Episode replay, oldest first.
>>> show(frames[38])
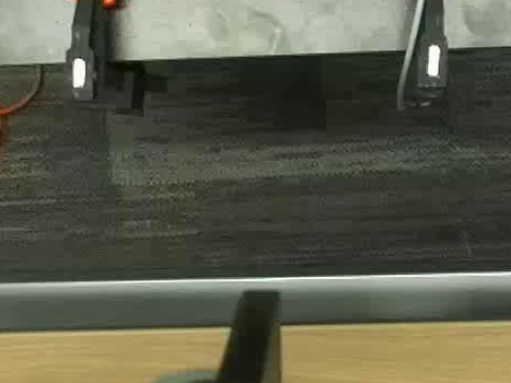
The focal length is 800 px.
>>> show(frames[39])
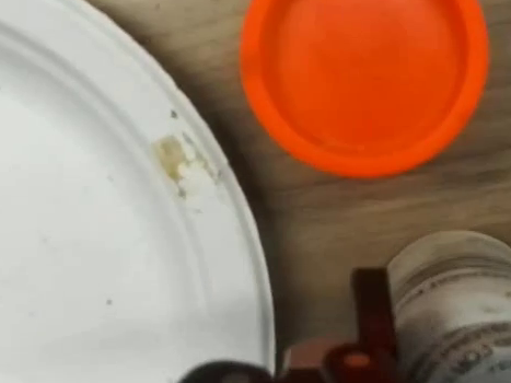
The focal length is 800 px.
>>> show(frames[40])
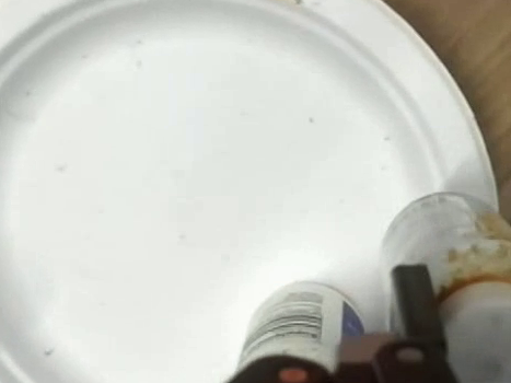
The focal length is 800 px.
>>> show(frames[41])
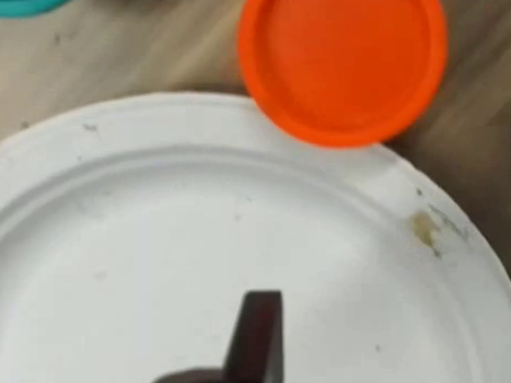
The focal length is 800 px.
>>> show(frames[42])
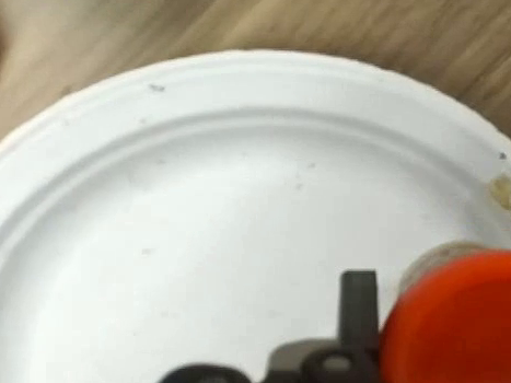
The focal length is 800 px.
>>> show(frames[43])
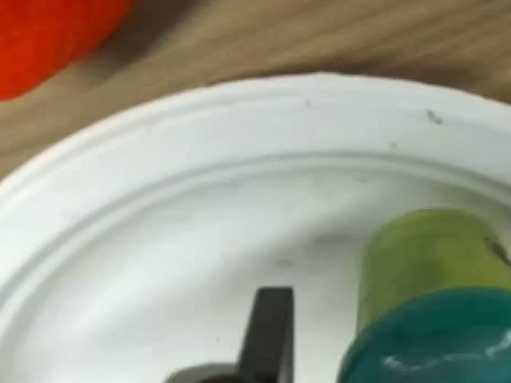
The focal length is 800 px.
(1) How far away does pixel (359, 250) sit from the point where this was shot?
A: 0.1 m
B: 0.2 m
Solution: B
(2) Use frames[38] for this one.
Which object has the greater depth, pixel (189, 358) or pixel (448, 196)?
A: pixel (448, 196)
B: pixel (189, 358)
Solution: A
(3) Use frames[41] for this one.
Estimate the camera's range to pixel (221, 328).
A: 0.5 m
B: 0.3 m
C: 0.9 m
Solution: B
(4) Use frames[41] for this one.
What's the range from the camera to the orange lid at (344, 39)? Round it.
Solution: 0.2 m
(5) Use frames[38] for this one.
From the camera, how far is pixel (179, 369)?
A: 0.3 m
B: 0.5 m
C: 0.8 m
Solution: B
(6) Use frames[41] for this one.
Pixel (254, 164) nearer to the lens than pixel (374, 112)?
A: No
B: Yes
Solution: A
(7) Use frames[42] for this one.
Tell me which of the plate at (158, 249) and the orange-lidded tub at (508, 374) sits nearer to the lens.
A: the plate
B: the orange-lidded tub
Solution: B
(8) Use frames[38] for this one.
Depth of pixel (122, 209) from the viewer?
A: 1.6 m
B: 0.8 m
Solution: A
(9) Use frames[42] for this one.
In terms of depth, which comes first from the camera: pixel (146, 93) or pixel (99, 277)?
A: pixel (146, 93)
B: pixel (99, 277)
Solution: A
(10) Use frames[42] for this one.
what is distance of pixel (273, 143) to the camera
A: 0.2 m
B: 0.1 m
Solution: A
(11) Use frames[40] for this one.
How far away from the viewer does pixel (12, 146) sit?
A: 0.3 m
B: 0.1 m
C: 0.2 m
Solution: A
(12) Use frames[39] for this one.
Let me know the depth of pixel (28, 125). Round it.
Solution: 0.2 m
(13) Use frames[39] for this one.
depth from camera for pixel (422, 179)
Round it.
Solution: 0.2 m
